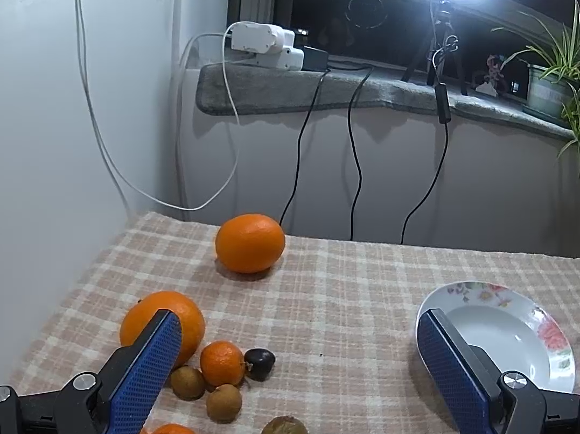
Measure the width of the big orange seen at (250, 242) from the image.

7.4 centimetres

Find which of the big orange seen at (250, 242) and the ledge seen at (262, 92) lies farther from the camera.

the ledge

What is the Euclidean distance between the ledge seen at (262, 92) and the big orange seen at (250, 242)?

29.0 centimetres

